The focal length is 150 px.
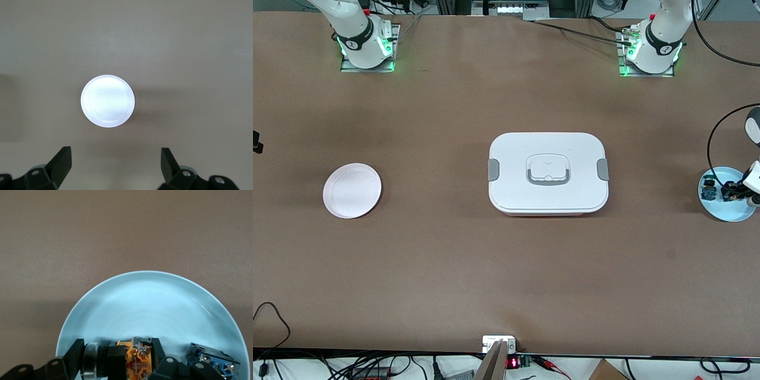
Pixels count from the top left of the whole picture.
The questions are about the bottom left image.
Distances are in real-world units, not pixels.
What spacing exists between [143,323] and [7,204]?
22.2 cm

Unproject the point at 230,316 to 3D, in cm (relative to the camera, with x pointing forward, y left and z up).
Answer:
(13.9, -9.4, -2.7)

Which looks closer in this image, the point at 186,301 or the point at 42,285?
the point at 186,301

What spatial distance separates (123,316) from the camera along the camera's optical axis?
166 millimetres

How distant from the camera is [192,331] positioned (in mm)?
157

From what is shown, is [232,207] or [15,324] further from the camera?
[15,324]

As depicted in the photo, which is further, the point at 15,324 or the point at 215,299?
the point at 15,324

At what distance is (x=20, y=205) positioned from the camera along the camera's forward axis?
0.188 meters

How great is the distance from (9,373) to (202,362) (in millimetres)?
129

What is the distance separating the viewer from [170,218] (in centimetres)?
16.7

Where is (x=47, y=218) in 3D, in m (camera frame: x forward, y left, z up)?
(0.184, 0.097, 0.082)

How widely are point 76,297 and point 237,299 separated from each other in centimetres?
17.4

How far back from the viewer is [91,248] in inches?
6.94

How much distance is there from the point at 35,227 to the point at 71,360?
161 millimetres

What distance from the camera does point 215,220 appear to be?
0.531 feet

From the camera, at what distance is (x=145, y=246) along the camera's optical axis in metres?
0.169

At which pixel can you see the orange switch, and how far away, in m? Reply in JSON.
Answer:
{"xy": [135, 359], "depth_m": 0.140}

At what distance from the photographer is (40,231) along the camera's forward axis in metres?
0.184
